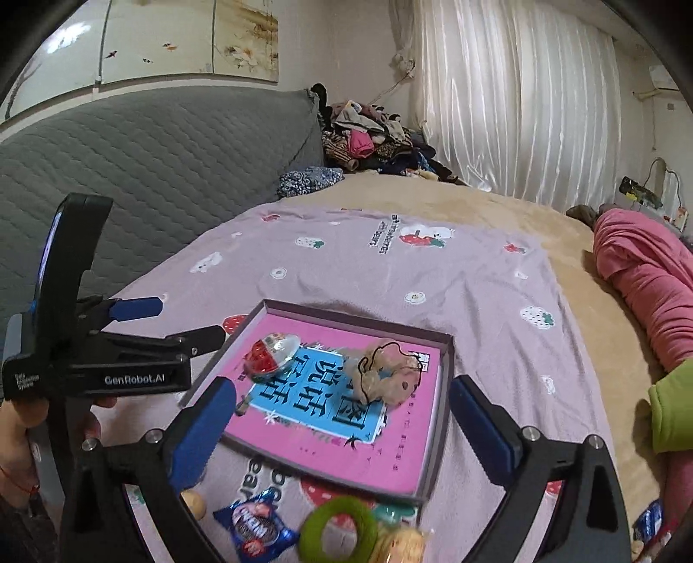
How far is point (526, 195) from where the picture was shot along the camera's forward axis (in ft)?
6.171

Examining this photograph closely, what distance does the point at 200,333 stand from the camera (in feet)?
0.542

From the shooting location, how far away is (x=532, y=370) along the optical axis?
309 mm

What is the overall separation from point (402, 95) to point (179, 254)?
7.840 ft

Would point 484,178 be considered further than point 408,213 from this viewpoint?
Yes

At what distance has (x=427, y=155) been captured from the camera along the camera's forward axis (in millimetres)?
1747

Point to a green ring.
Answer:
(338, 532)

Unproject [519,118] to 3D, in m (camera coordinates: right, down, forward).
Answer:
(1.518, -1.608, 1.507)

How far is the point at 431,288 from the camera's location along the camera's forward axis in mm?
472

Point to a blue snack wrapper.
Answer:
(256, 528)

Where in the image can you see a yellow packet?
[402, 543]

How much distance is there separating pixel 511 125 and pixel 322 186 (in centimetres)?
187.0

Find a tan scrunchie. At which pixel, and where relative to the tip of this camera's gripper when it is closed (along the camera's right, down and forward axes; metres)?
(385, 376), offset (0.045, 0.047, 0.160)

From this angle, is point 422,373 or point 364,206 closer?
point 422,373

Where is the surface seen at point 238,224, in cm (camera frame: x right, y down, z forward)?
(-33.0, -24.6, 76.2)

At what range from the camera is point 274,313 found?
0.438 metres

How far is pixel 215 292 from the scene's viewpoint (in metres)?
0.499

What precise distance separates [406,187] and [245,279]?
97.5 centimetres

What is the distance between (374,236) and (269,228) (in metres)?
0.304

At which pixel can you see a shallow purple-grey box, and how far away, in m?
(442, 389), 0.306 m

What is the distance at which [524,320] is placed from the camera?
39.2cm

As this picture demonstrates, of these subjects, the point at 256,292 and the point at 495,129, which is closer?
the point at 256,292
